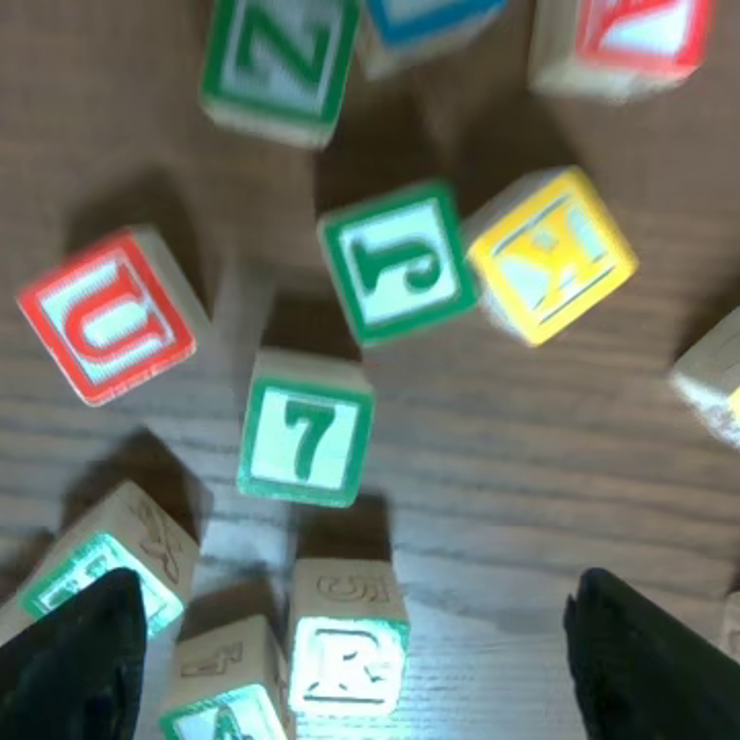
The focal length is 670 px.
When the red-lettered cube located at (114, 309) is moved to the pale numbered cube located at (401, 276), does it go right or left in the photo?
right
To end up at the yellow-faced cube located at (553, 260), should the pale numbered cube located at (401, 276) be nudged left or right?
right
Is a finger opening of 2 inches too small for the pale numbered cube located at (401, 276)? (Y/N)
N
